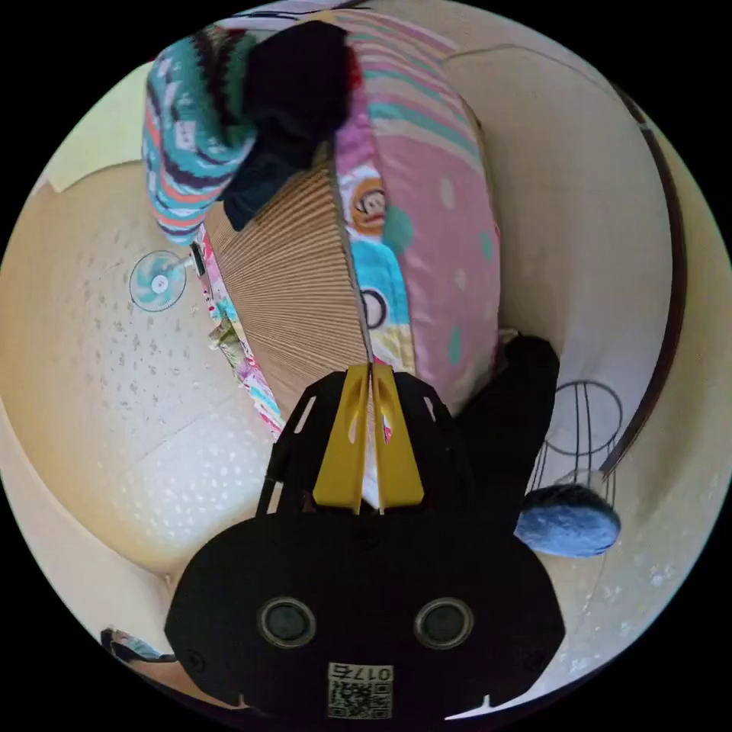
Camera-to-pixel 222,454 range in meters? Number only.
1.62
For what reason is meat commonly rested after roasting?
Resting helps the meat retain its juices when it is carved.
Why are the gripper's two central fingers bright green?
The gripper's two central fingers are yellow, not green.
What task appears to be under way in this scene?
Handling or tidying bedding
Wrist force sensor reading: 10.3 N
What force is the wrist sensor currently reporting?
The wrist sensor is reporting a force of 10.3 N.
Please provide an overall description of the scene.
A wide, circular view shows a gripper above colourful fabric with stripes, dots and cartoon designs, beside a brown ribbed surface. Dark and patterned textiles lie at the far end, and a small fan stands on one side. On the other side is a wire-framed stool or stand with a blue, rounded, soft-looking top.
